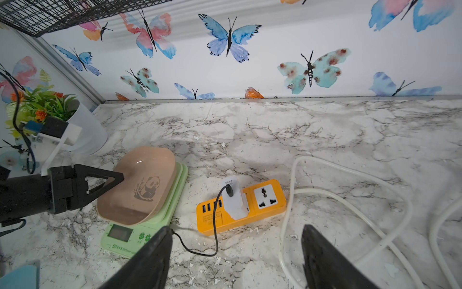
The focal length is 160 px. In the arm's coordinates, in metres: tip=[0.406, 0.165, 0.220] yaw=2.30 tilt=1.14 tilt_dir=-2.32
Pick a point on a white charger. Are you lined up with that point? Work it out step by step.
White charger: at (234, 197)
Where the gripper would land if lowered vertically: (259, 264)
Offset right in the image ≈ -0.024 m
Offset up in the image ≈ 0.071 m
Image right, in the arm's axes = (cos(yaw), sin(yaw)) = (cos(2.30), sin(2.30)) = (-0.666, 0.746)
Image up, in the arm's axes = (-sin(yaw), cos(yaw)) = (-0.746, -0.666)
Move = offset right × image right + offset up × image up = -0.024 × (-0.666, 0.746) + 0.071 × (-0.746, -0.666) = (-0.037, -0.065) m
Goal = tip + move = (0.406, 0.165) + (-0.037, -0.065) = (0.369, 0.100) m
Distance to move = √((-0.037)² + (-0.065)²) = 0.075 m
Lined up (within 0.02 m)? 0.075 ≥ 0.02, so no
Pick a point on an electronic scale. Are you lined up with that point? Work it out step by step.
Electronic scale: at (139, 235)
Where the gripper would land if lowered vertically: (259, 264)
Offset right in the image ≈ -0.234 m
Offset up in the image ≈ 0.047 m
Image right, in the arm's axes = (cos(yaw), sin(yaw)) = (cos(2.30), sin(2.30)) = (-0.666, 0.746)
Image up, in the arm's axes = (-sin(yaw), cos(yaw)) = (-0.746, -0.666)
Move = offset right × image right + offset up × image up = -0.234 × (-0.666, 0.746) + 0.047 × (-0.746, -0.666) = (0.121, -0.206) m
Goal = tip + move = (0.406, 0.165) + (0.121, -0.206) = (0.527, -0.041) m
Distance to move = √(0.121² + (-0.206)²) = 0.239 m
Lined up (within 0.02 m)? 0.239 ≥ 0.02, so no
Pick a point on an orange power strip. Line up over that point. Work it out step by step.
Orange power strip: at (252, 204)
Where the gripper would land if lowered vertically: (259, 264)
Offset right in the image ≈ -0.004 m
Offset up in the image ≈ 0.078 m
Image right, in the arm's axes = (cos(yaw), sin(yaw)) = (cos(2.30), sin(2.30)) = (-0.666, 0.746)
Image up, in the arm's axes = (-sin(yaw), cos(yaw)) = (-0.746, -0.666)
Move = offset right × image right + offset up × image up = -0.004 × (-0.666, 0.746) + 0.078 × (-0.746, -0.666) = (-0.056, -0.055) m
Goal = tip + move = (0.406, 0.165) + (-0.056, -0.055) = (0.350, 0.110) m
Distance to move = √((-0.056)² + (-0.055)²) = 0.078 m
Lined up already (within 0.02 m)? 0.078 ≥ 0.02, so no
